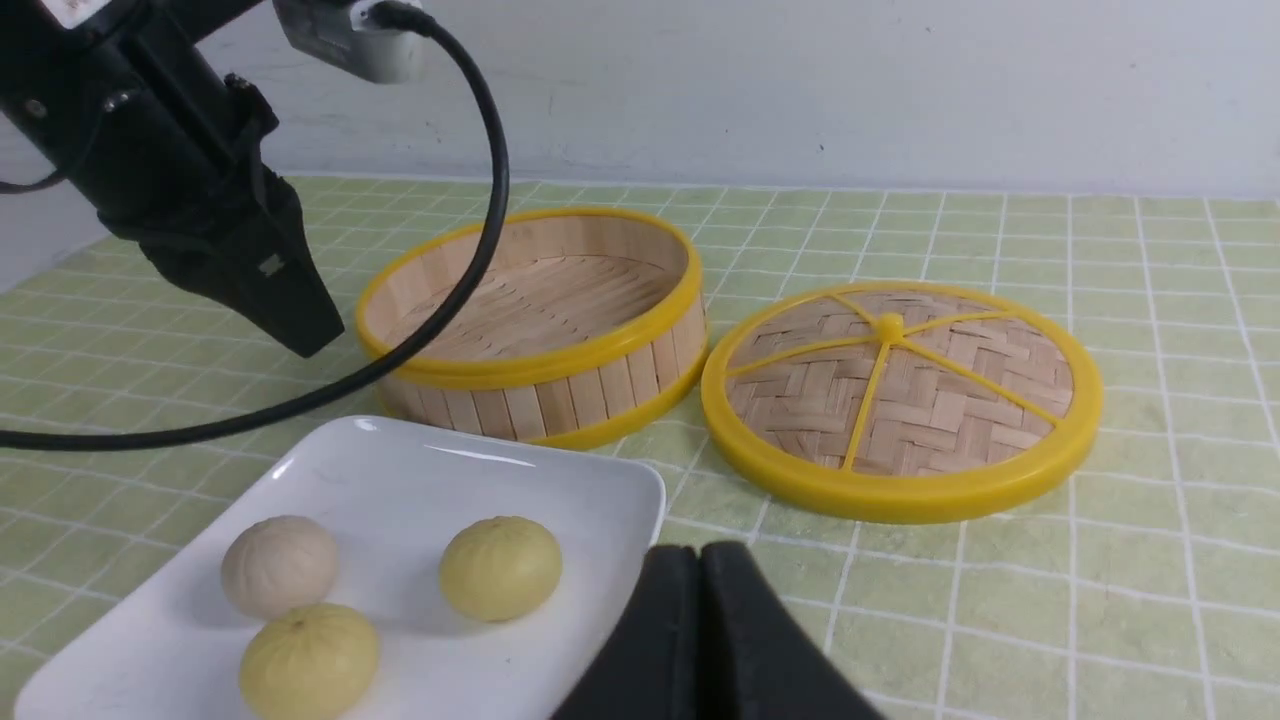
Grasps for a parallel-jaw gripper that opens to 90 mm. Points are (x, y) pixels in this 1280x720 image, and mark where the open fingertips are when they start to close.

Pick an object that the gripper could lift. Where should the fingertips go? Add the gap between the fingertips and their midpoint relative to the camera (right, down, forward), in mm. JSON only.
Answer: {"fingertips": [[425, 616], [586, 560]], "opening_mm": 78, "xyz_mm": [-72, 99, 429]}

